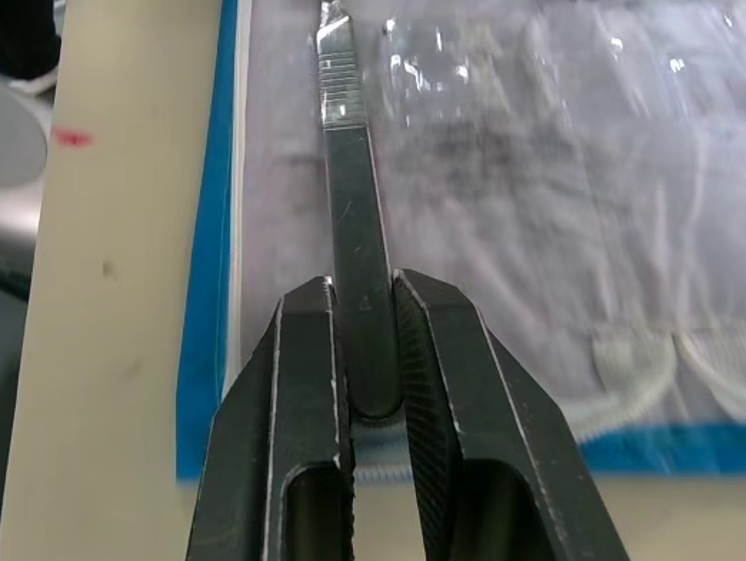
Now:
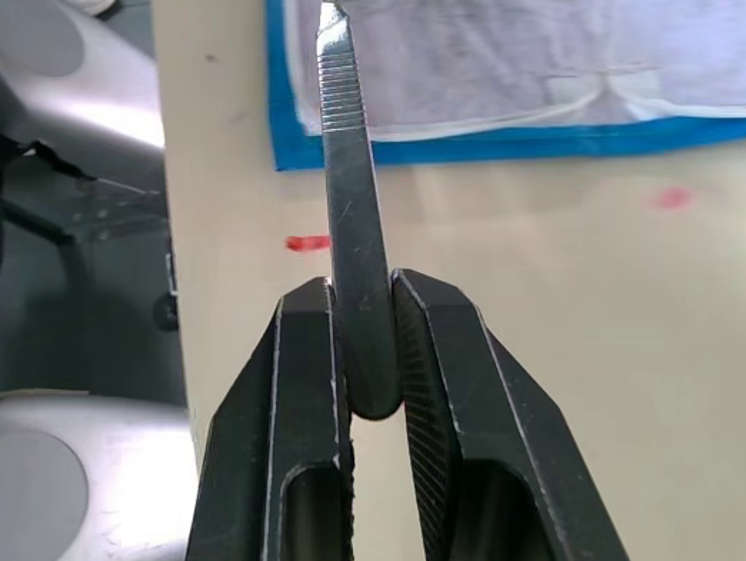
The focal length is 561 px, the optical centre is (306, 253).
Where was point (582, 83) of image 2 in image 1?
[644, 351]
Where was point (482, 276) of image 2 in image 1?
out of view
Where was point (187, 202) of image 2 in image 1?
[38, 508]
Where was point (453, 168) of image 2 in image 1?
hidden
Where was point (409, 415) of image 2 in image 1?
on the gripper
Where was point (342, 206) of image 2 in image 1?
on the gripper
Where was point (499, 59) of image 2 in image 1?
[521, 305]
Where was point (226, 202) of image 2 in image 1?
[95, 513]
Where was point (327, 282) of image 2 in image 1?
on the gripper
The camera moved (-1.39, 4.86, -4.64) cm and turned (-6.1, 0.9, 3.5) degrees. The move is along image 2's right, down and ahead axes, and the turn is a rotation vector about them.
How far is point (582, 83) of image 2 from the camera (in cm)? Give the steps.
Match in image 1: (644, 351)
Lens distortion: small
With the camera's turn undone = (644, 351) rotated by (6.1, -0.9, -3.5) degrees = (632, 270)
Parallax in y = 270 - 83 = 187 px
Pixels from centre = 270 - 253 = 17 px
Depth = (focal length × move down - pixels from centre × move ahead) / parallax = (561 × 4.86 - 17 × (-4.64)) / 187 = (2726.46 - (-78.88)) / 187 = 2805.34 / 187 = 15.0 cm
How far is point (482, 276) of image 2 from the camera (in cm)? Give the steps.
Match in image 1: out of view, so can't triangulate
Estimated depth ≈ 13.8 cm
